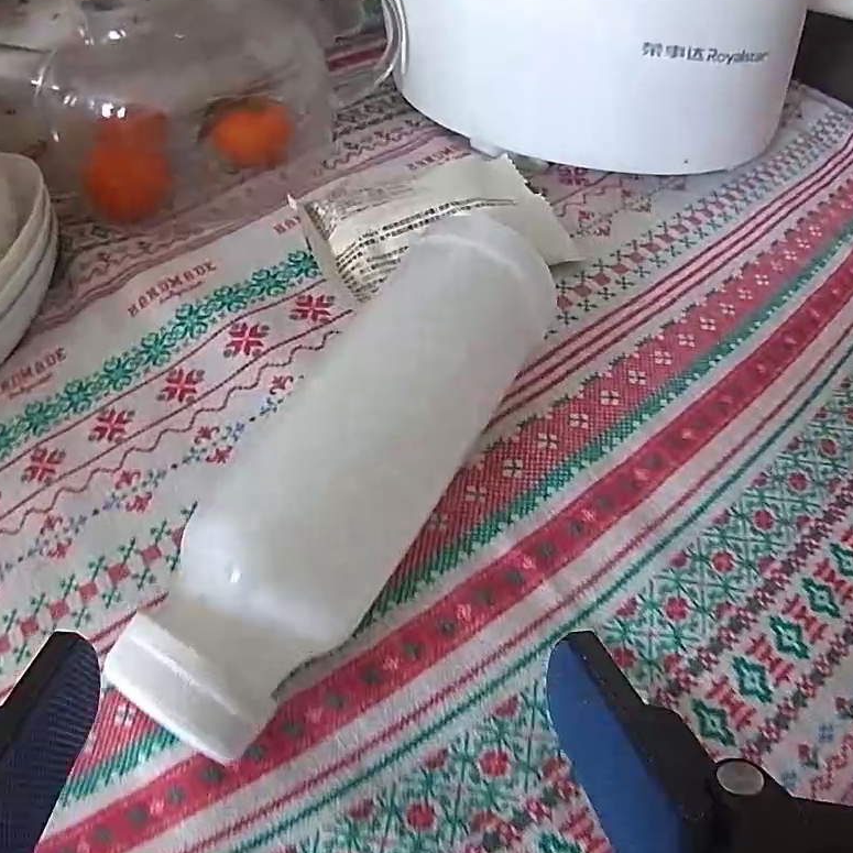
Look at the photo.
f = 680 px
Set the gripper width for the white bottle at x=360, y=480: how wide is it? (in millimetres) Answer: A gripper closing on the white bottle at x=360, y=480 needs an opening of about 47 millimetres.
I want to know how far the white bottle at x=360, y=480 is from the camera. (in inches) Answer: From the lens, the white bottle at x=360, y=480 is about 6.1 inches away.
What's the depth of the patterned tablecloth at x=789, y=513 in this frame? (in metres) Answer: The patterned tablecloth at x=789, y=513 appears at a camera distance of 0.171 metres.
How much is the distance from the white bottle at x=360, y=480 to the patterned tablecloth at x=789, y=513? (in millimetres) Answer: The 3D distance between the white bottle at x=360, y=480 and the patterned tablecloth at x=789, y=513 comes to 135 millimetres.
